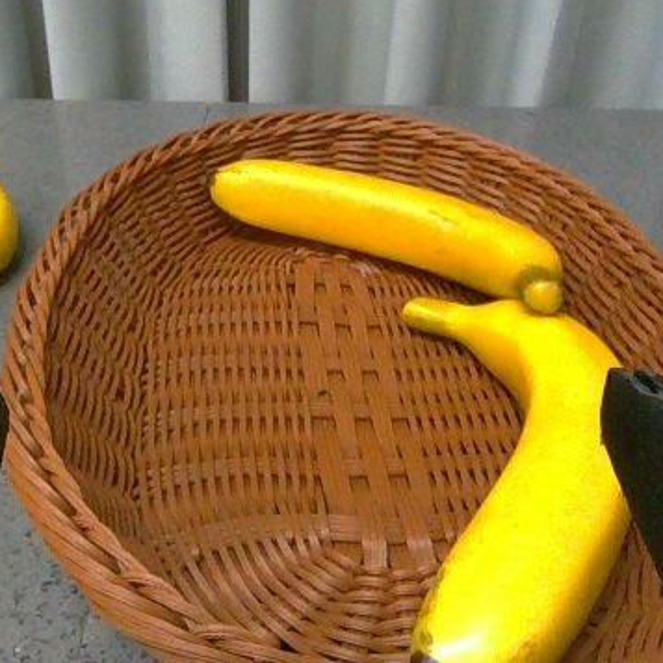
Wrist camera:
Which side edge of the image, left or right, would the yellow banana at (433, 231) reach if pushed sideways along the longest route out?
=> Left.
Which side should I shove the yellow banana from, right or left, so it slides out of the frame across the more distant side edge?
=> Right.
